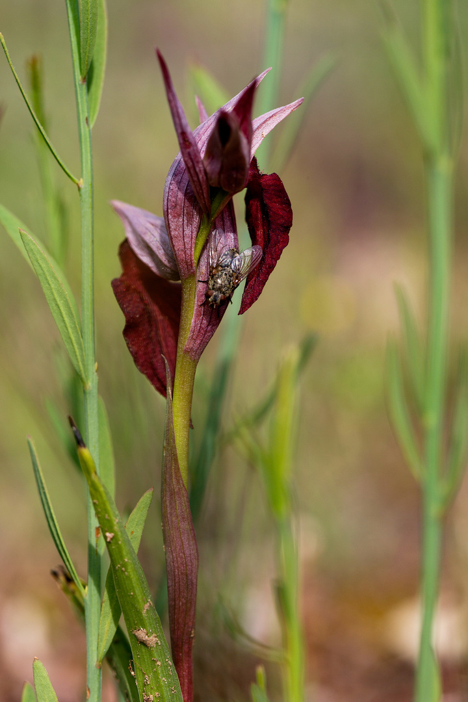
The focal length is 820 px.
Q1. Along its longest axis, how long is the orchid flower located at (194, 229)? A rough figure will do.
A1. approx. 0.04 meters

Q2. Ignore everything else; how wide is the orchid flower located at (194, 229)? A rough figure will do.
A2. approx. 0.02 meters

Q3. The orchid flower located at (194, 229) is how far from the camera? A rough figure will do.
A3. approx. 0.09 meters

